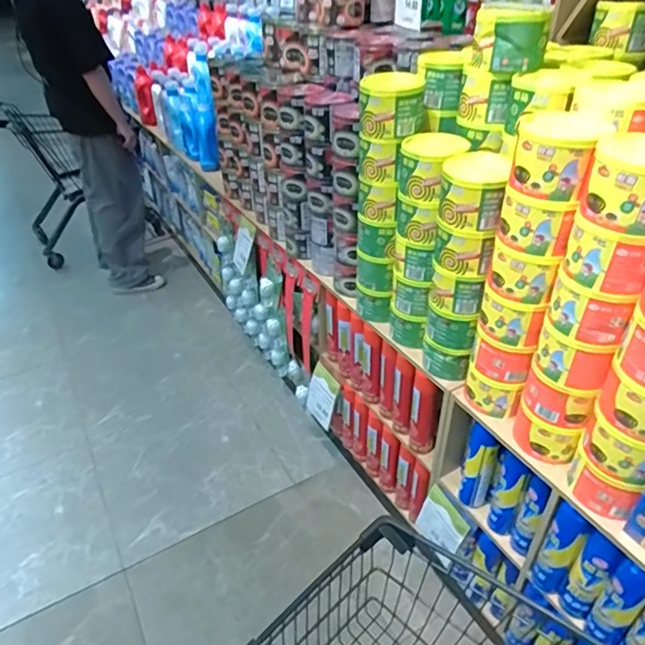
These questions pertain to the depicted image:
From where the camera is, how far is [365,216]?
1.311 m

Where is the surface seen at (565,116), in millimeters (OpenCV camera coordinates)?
(411, -347, 871)

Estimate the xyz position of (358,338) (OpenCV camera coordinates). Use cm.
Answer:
(11.0, 4.9, 158.5)

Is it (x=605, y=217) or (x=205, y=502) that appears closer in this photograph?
(x=605, y=217)

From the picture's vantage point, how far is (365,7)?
1552 millimetres

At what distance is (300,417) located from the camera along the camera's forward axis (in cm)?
231.3

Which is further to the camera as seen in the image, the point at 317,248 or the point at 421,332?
the point at 317,248

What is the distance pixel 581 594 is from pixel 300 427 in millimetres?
1342

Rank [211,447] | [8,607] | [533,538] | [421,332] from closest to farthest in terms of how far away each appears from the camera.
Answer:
[533,538]
[421,332]
[8,607]
[211,447]

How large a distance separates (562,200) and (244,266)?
153.8 centimetres

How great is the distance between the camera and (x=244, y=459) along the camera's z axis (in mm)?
2110

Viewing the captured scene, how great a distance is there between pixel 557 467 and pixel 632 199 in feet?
1.874

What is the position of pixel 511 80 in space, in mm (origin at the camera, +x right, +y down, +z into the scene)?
(371, -474, 1012)

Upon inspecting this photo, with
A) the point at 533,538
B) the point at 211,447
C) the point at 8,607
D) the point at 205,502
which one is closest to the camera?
the point at 533,538

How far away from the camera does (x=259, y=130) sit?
174.6 centimetres

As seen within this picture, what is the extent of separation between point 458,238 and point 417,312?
0.315 meters

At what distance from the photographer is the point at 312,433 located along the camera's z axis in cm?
223.8

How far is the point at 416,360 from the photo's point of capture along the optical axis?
133.2 cm

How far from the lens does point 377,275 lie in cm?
140.2

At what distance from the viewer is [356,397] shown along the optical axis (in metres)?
1.725

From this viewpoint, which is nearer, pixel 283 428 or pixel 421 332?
pixel 421 332

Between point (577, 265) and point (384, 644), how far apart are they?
2.660 feet

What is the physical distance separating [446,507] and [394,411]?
0.301 metres
